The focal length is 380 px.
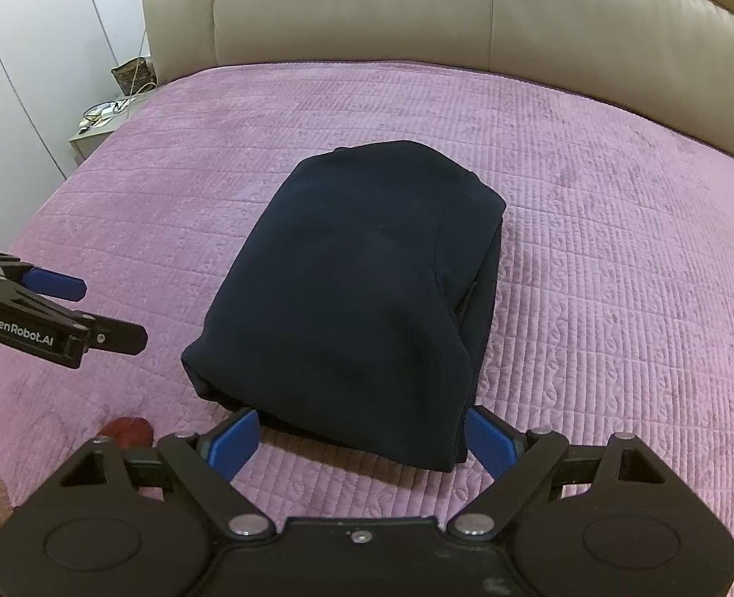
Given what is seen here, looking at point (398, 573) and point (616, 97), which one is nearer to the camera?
point (398, 573)

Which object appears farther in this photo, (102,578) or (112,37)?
(112,37)

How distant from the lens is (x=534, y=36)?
23.86 inches

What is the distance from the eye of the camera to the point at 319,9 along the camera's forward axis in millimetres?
682

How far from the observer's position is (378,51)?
2.436 ft

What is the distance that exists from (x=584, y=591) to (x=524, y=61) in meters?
0.889

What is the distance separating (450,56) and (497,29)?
0.126 metres

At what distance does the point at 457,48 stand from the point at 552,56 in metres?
0.207

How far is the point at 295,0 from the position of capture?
2.203 ft

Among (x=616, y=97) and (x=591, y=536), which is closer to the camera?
(x=591, y=536)

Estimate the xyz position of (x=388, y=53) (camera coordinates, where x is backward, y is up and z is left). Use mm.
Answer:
(-741, 556, -50)

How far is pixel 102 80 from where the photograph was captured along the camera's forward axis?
1.151 meters

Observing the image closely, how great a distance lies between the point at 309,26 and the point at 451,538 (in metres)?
0.962

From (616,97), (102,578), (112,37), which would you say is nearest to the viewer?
(102,578)

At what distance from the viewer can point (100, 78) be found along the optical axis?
113.8 centimetres

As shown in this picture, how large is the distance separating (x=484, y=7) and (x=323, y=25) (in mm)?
361

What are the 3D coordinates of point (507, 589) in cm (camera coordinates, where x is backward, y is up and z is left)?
(-3.9, -3.9, -1.9)

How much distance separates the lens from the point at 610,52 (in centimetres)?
56.3

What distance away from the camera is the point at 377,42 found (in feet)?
2.375

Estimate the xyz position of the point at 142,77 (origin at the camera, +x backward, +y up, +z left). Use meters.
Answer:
(-1.214, 0.945, 0.938)

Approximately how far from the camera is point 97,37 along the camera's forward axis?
1.019 metres

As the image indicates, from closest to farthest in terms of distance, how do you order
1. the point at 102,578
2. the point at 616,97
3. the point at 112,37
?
the point at 102,578 → the point at 616,97 → the point at 112,37

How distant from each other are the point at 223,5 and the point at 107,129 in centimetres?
80.1
